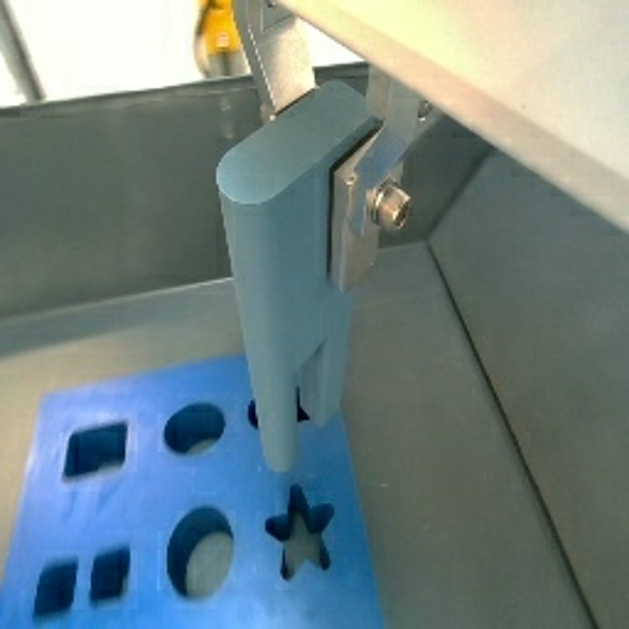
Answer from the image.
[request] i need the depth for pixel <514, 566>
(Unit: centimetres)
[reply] 28.6 cm or so.
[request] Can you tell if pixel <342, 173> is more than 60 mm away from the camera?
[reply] Yep.
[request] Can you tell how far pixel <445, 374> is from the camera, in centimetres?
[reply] That's 36.4 cm.
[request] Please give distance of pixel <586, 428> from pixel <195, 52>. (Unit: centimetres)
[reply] I'd say 42.5 cm.
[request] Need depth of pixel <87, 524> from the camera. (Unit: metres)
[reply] 0.252 m or so.
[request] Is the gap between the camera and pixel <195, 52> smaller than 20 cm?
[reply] Nope.
